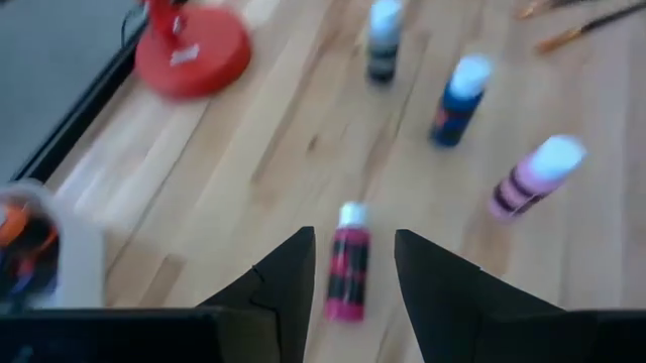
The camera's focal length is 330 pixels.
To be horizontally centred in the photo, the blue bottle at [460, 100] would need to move left.
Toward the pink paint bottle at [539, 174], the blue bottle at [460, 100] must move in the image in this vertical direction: down.
